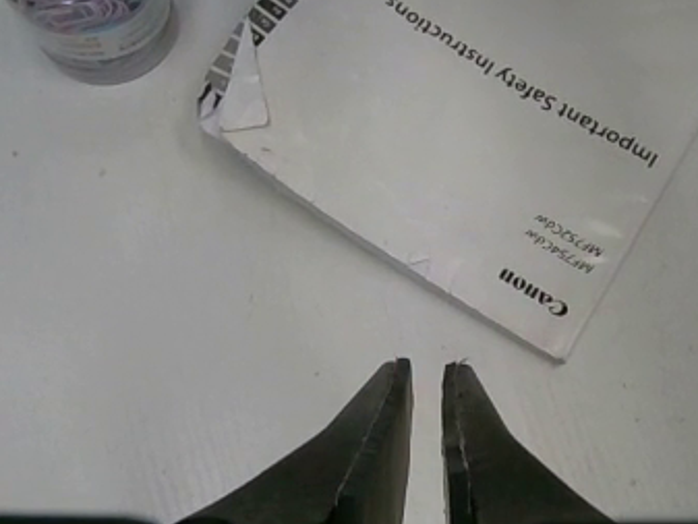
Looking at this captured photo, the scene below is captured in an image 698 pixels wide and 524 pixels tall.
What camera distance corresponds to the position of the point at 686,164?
1.079ft

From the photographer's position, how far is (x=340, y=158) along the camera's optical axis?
32.8 centimetres

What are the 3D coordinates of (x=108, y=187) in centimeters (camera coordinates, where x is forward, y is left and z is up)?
(35.0, 9.7, 3.0)

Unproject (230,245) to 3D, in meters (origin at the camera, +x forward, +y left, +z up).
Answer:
(0.336, 0.046, 0.006)

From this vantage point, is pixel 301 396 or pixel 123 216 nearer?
pixel 301 396

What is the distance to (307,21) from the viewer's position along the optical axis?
1.123 feet

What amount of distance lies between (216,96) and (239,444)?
0.134 metres

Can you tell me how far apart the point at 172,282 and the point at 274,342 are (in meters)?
0.048

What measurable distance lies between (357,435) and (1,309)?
0.879ft

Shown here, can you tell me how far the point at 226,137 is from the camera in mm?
322

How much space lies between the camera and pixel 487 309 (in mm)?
312

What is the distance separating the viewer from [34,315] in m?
0.335

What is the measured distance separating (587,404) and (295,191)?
14.0cm

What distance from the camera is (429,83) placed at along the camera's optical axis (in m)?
0.342

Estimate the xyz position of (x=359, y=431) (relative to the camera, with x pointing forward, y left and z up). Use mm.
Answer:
(109, -2, -23)

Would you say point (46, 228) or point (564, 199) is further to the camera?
point (46, 228)

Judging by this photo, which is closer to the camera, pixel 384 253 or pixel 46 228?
pixel 384 253

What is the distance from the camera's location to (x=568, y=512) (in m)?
0.079

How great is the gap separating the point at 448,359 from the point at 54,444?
0.151 meters

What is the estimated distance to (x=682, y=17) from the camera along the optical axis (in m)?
0.347

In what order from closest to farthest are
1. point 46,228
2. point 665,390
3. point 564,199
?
point 665,390 < point 564,199 < point 46,228

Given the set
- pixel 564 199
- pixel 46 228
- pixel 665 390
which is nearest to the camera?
pixel 665 390

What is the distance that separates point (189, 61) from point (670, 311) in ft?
0.755
